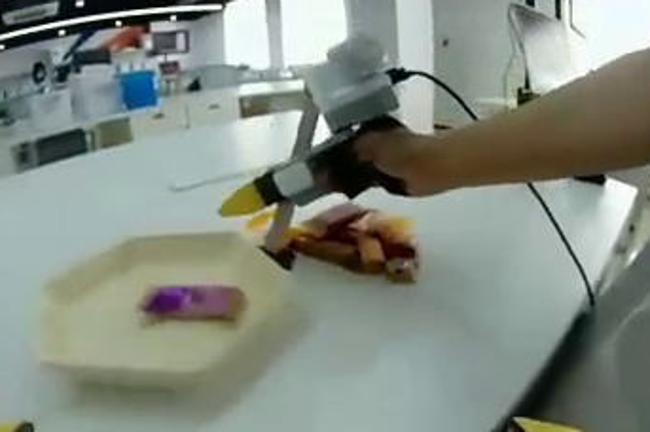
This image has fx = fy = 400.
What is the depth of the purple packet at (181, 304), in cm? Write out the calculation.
Real size ≈ 8.4 cm
Edge pixels: (141, 304), (245, 304)
Apparent size = 245 - 141 = 104 px
Depth = focal length × real size / apparent size = 400 × 8.4 / 104 = 32.3 cm
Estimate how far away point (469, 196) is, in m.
0.538
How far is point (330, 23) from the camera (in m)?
4.931
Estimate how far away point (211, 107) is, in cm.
254.5
